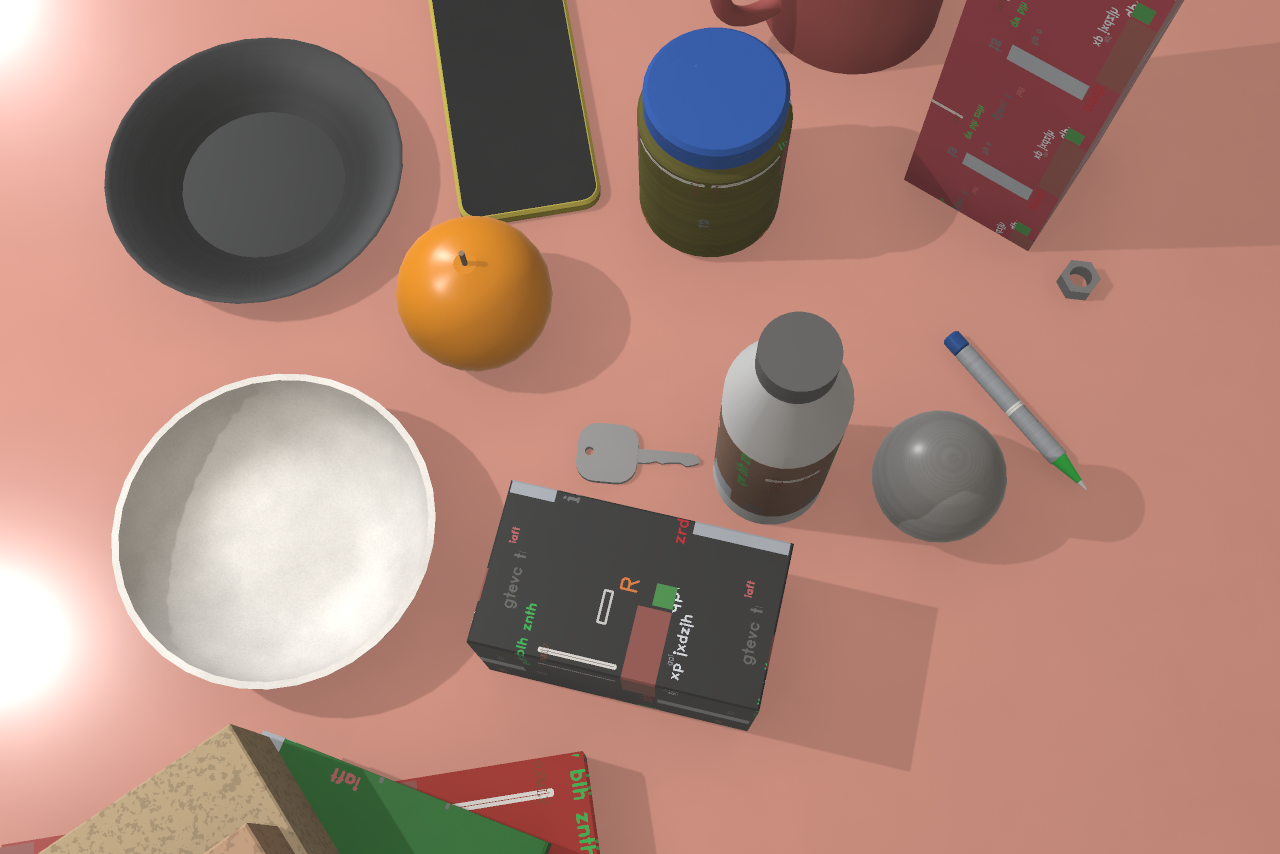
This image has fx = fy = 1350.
**how far is it the ball located at 939,476 to the key located at 619,454
Use inches. Answer in a sentence.**
The ball located at 939,476 and the key located at 619,454 sit about 5.7 inches from each other.

**At what distance from the camera does point 97,489 appear? Use inches. Tell me briefly.**
The scene depth at point 97,489 is 24.2 inches.

**Estimate the distance from the camera to the pen located at 1011,405. Use inches. Answer in a sentence.**
The pen located at 1011,405 has a depth from the camera of 24.1 inches.

**Could you check which is nearer to the camera, point 413,414 or the bottle located at 782,419? Answer in a sentence.**
Weighing point 413,414 against the bottle located at 782,419 for camera distance, the nearer is the bottle located at 782,419.

**What's the depth of point 1187,750 in this frame? Use inches. Answer in a sentence.**
From the viewpoint of this photo, point 1187,750 is 22.5 inches away.

**Give me the range from the camera to the ball located at 939,476. Use inches. Answer in a sentence.**
Relative to the camera, the ball located at 939,476 sits at a depth of 21.8 inches.

**Estimate how far the bottle located at 782,419 lies from the pen located at 1011,405 in the physical scene. Use inches. Answer in a sentence.**
A straight line from the pen located at 1011,405 to the bottle located at 782,419 would be 6.6 inches long.

**Quick one: depth of the key located at 619,454? Use inches. Answer in a sentence.**
The z-distance from the camera to the key located at 619,454 is 24.1 inches.

